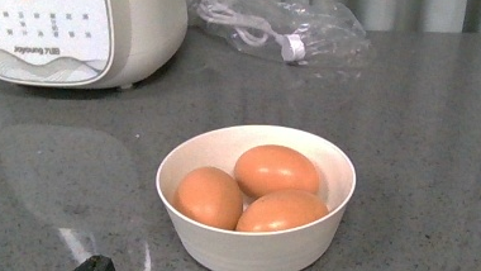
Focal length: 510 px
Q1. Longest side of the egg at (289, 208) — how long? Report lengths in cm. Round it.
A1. 5 cm.

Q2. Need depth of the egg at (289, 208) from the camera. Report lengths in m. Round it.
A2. 0.28 m.

